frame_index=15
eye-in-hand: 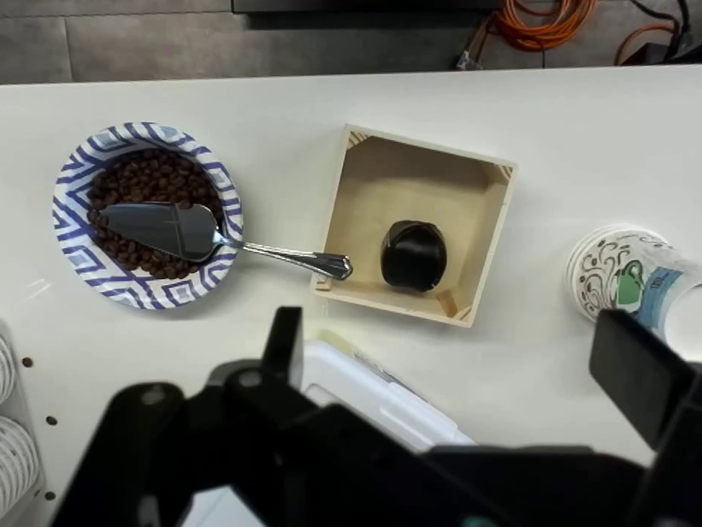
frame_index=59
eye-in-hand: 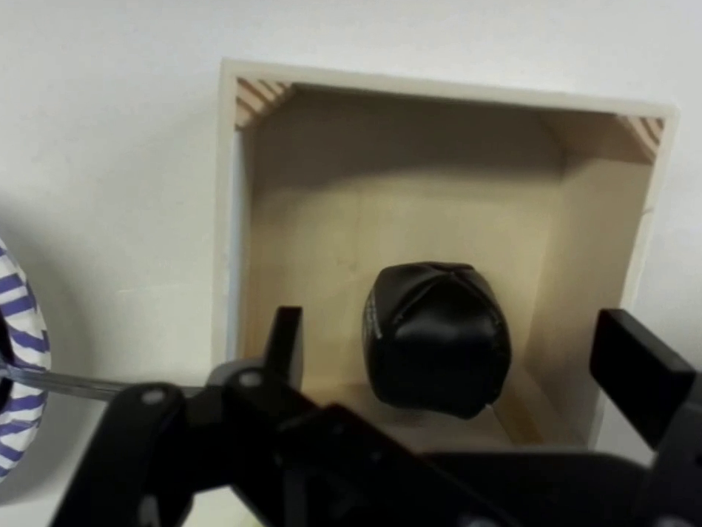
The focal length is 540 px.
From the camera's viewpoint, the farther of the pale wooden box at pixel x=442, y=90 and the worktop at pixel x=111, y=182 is the worktop.
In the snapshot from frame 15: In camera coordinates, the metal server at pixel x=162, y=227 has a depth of 44.6 centimeters.
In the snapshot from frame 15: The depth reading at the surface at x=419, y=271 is 43.3 centimeters.
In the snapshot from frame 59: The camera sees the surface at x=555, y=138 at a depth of 21.7 centimeters.
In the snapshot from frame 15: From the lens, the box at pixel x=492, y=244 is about 41.6 centimeters away.
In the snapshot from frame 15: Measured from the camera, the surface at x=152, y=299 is 44.8 centimeters away.
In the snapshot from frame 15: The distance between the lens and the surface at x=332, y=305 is 49.1 centimeters.
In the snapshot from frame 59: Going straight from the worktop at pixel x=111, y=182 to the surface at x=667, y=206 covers 22.9 centimeters.
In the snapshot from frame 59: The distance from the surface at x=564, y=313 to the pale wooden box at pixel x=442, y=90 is 10.3 centimeters.
